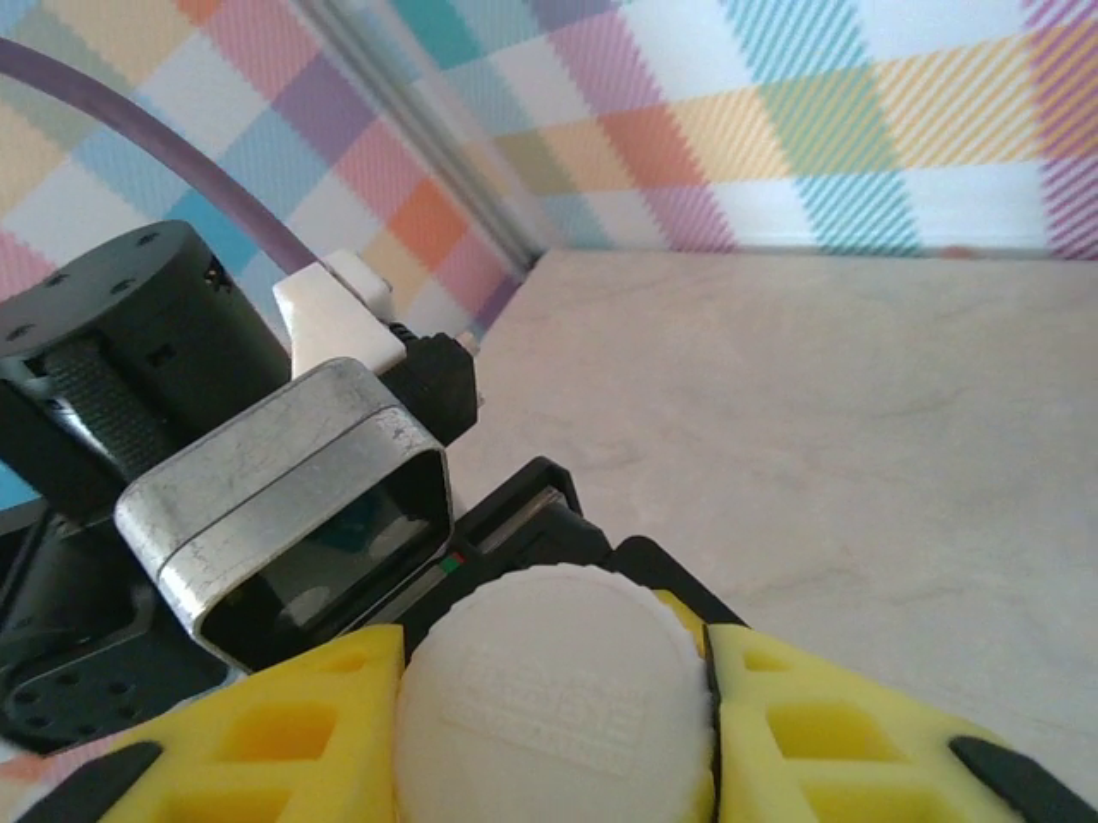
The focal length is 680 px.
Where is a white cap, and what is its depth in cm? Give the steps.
Location: (555, 695)
Edges: (400, 694), (707, 694)
Size in the image = 707 - 400 = 307 px
Real size ~ 3.7 cm
Depth = focal length * real size / size in the image = 680 * 3.7 / 307 = 8.2 cm
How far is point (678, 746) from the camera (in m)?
0.07
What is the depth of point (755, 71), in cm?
49.4
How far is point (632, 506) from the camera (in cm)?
55.5
